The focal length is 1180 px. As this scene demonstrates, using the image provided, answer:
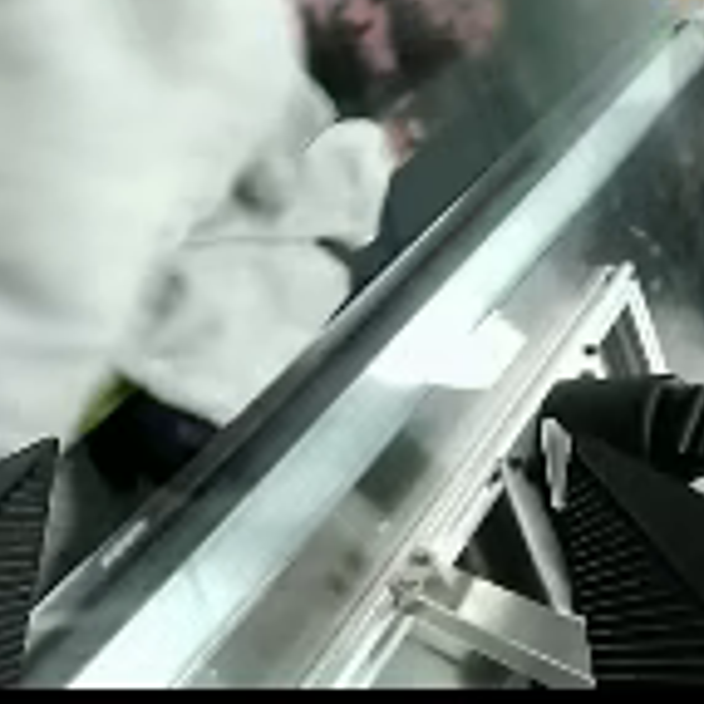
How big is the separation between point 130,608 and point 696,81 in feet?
2.559

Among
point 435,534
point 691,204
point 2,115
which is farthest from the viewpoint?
point 691,204

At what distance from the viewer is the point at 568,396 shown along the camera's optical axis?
739 millimetres

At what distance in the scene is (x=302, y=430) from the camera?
593mm

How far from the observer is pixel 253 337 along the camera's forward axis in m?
0.579

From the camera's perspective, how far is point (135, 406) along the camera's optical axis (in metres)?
0.515

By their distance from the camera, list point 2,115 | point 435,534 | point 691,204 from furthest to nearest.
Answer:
point 691,204 → point 435,534 → point 2,115

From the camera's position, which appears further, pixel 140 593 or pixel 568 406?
pixel 568 406

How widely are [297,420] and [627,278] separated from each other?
1.212 feet

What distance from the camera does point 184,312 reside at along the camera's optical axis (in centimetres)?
54.2

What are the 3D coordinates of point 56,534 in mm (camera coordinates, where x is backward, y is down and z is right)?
(-476, 74, -119)

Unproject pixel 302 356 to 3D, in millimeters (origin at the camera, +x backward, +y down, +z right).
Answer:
(-610, 2, -25)

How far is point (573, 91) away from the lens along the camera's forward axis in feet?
2.880

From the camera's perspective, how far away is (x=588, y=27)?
0.906 meters

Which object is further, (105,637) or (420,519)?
(420,519)

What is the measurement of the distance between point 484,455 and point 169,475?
0.232m

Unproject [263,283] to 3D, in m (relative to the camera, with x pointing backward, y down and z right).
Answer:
(-0.587, -0.034, -0.044)

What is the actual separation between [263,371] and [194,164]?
0.107 metres

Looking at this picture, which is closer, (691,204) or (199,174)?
(199,174)

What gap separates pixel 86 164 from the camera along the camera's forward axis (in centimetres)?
50.0

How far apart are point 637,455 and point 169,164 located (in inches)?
12.60

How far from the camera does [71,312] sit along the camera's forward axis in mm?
482

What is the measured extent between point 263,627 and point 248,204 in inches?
8.01
